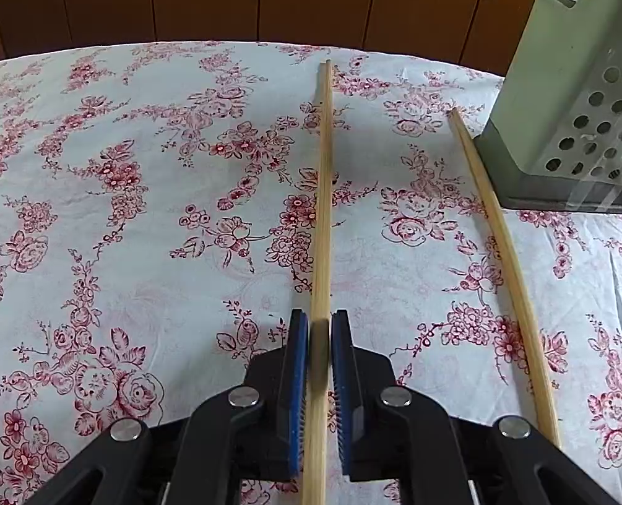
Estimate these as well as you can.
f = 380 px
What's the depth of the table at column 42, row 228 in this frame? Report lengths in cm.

About 14 cm

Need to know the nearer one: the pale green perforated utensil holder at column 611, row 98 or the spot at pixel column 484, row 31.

The pale green perforated utensil holder at column 611, row 98

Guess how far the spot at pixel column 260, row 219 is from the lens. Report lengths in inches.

About 6 in

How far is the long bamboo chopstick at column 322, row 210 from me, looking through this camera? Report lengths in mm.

About 161 mm

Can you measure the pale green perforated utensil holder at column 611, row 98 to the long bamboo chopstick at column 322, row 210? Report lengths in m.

About 0.14 m

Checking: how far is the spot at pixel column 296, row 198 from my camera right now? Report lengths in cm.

About 17 cm

